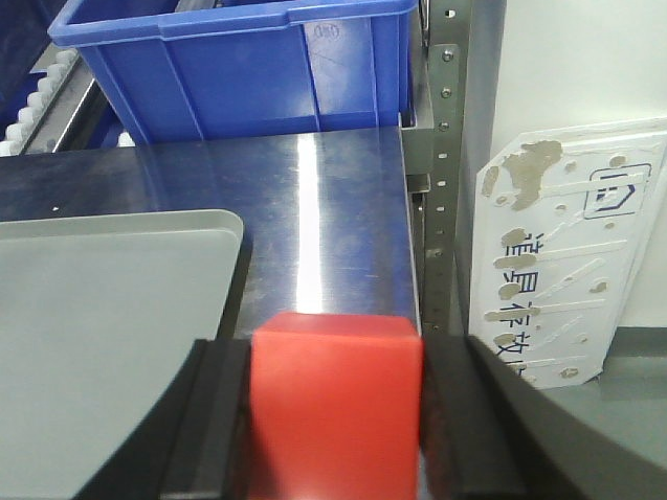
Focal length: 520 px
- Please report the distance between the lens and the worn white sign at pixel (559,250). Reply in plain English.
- The estimated depth of the worn white sign at pixel (559,250) from the camera is 0.949 m.
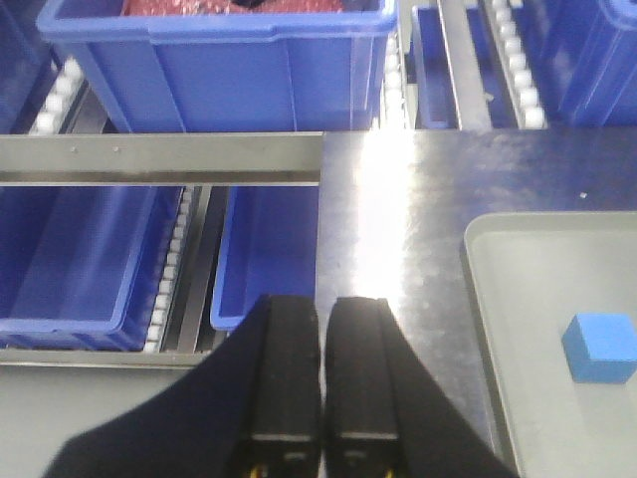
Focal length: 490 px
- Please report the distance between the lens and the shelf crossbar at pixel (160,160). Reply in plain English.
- The estimated depth of the shelf crossbar at pixel (160,160) from the camera is 0.651 m.
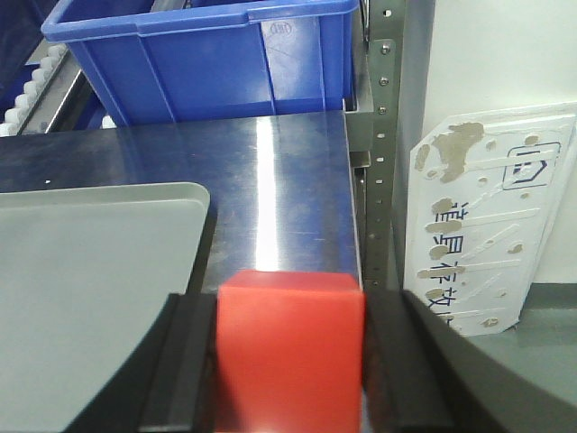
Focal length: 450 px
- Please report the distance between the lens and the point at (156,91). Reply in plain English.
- The estimated depth of the point at (156,91) from the camera is 0.568 m.
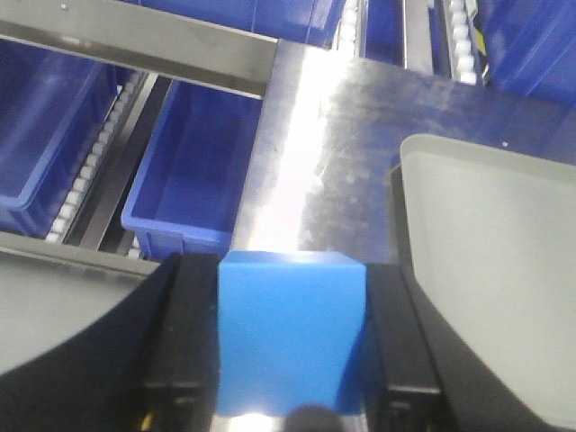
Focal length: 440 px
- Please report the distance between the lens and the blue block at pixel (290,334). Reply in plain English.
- The estimated depth of the blue block at pixel (290,334) from the camera is 0.099 m.
